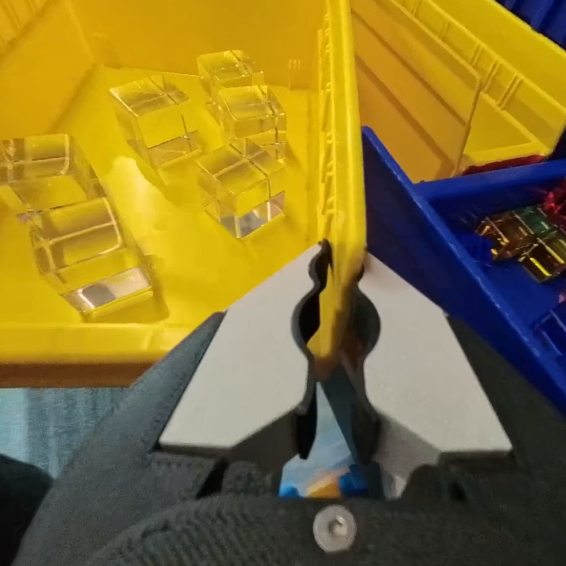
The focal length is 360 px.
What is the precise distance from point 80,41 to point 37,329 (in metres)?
0.266

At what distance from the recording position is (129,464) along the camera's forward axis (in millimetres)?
66

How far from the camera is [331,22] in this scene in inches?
8.11

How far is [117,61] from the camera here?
0.317 m

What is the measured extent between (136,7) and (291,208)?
0.640 feet

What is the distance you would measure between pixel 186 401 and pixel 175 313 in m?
0.140

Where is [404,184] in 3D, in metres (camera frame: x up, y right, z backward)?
(0.035, 0.044, -0.123)

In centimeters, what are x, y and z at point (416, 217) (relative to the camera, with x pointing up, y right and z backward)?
(2.3, 4.8, -12.2)

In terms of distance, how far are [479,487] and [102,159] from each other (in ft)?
0.927

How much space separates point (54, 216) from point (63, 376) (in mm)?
97

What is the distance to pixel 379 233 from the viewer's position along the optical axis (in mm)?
159

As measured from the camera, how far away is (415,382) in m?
0.072

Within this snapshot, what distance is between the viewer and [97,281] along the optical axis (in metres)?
0.203

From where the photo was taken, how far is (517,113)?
0.255 m

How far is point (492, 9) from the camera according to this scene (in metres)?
0.253

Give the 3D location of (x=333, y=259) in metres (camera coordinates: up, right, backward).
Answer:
(0.008, 0.020, -0.129)

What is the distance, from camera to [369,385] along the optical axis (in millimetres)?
74

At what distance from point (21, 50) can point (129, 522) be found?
0.971ft
